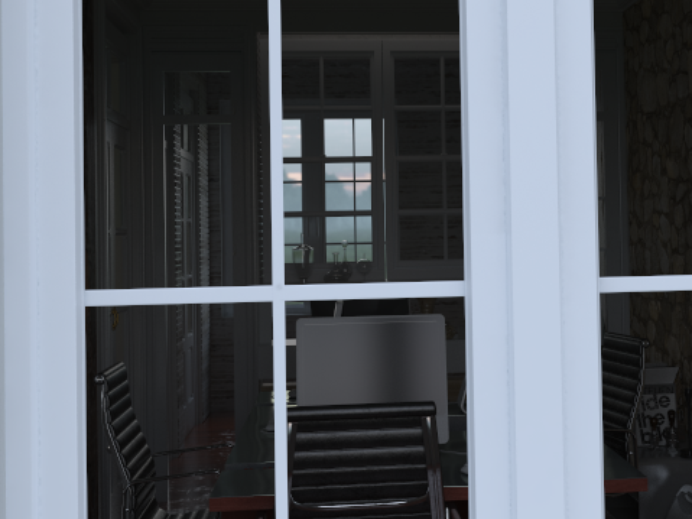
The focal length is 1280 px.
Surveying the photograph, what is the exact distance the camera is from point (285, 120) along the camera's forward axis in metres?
7.79

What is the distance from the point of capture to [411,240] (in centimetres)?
782

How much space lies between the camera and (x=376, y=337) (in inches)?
165

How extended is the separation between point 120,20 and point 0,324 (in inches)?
207

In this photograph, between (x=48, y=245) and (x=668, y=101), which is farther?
(x=668, y=101)

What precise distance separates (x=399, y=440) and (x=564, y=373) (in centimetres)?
176

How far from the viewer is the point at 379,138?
306 inches

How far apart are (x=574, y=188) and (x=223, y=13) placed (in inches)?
230

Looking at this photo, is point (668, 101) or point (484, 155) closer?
point (484, 155)

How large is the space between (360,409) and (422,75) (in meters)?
4.56

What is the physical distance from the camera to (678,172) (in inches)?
249

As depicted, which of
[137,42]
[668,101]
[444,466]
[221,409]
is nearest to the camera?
[444,466]

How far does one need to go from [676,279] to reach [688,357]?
455 centimetres

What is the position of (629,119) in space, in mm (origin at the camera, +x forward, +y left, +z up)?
(7395, -1667, 825)

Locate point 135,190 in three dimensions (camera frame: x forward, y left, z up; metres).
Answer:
(7.29, 1.16, 0.39)

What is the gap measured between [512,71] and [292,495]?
6.66 feet

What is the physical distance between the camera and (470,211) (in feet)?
6.04

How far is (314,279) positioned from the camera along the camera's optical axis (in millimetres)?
7786

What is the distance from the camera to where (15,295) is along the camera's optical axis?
1823 mm

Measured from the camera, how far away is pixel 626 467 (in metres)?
3.99

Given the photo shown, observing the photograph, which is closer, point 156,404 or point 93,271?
point 93,271

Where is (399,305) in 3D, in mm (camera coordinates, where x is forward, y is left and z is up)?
(5753, -242, -206)

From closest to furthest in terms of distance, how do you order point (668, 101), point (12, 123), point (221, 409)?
point (12, 123)
point (668, 101)
point (221, 409)
